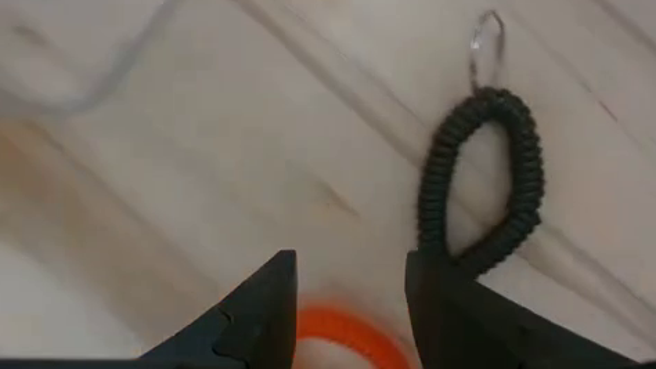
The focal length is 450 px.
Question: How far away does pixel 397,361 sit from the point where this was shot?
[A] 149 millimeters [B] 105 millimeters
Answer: A

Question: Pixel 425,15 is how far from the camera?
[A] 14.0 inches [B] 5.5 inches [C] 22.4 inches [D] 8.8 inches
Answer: B

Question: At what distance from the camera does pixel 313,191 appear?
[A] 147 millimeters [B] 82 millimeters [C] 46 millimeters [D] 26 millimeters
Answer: A

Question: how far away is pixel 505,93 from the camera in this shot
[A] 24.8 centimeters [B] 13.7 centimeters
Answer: B

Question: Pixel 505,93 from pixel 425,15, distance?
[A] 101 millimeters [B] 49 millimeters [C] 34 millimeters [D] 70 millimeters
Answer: C

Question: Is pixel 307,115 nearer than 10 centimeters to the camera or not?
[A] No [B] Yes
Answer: A

